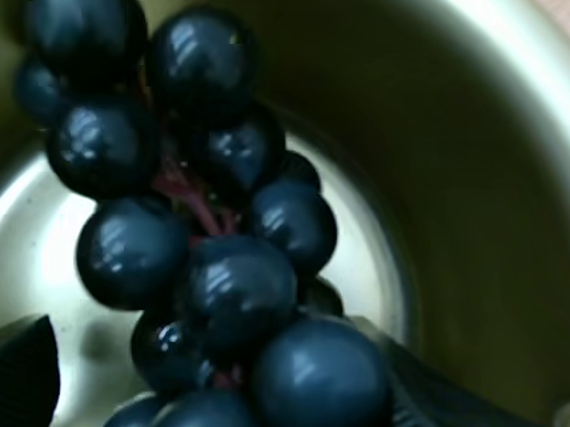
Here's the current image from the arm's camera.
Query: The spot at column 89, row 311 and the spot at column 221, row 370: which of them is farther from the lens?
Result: the spot at column 89, row 311
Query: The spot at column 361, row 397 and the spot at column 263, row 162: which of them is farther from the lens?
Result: the spot at column 263, row 162
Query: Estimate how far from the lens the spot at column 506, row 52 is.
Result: 8.1 centimeters
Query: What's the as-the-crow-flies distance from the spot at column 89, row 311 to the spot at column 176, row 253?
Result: 5.9 centimeters
